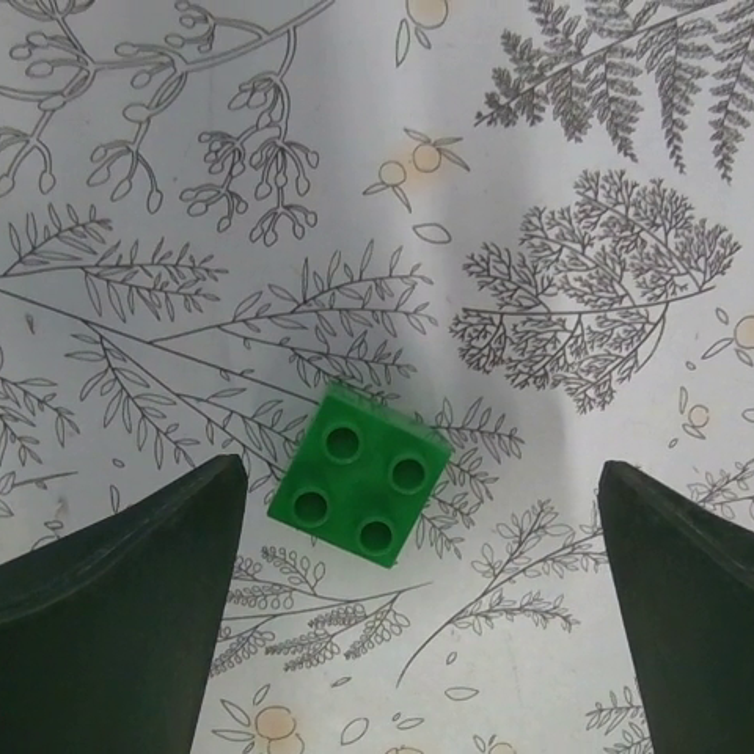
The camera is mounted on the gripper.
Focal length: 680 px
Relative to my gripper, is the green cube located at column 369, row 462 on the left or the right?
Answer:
left
